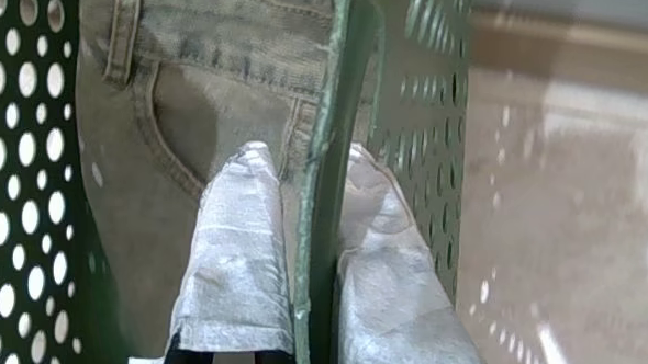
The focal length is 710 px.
**Question:** The clothes at pixel (x=199, y=78) — depth in centimeters?
**Answer:** 31.5 cm

**Question:** Kindly provide the distance between the clothes at pixel (x=199, y=78) and the point at (x=201, y=87). Measure in centimeters.
**Answer:** 0.4 cm

**Question:** Range to the point at (x=145, y=24) in centimeters?
**Answer:** 30.5 cm

**Question:** What distance is the point at (x=237, y=104) from the camera at in centimeters?
**Answer:** 31.7 cm

**Question:** What's the z-distance of the point at (x=32, y=293) from the camera in centimeters?
**Answer:** 27.9 cm

**Question:** If you measured straight from the point at (x=119, y=182) to the point at (x=3, y=298) with a ruler, what would you get in centimeters?
**Answer:** 8.0 cm

